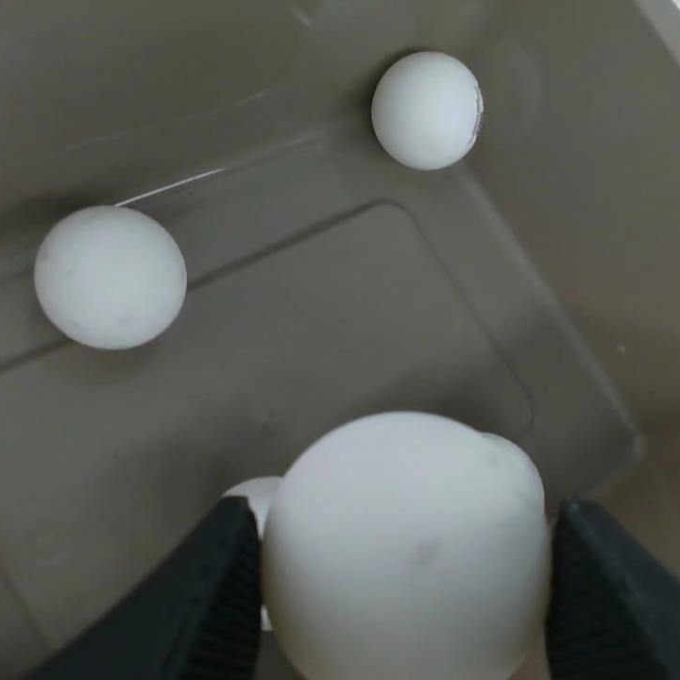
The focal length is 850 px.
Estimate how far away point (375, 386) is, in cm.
28.7
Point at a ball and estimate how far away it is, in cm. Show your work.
Pixel: (108, 261)
Endpoints: (34, 278), (186, 278)
Apparent size = 186 − 34 = 152 px
Physical size ≈ 3.9 cm
Depth = focal length × physical size / apparent size = 850 × 3.9 / 152 = 21.8 cm
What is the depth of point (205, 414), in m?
0.26
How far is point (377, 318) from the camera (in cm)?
29.6
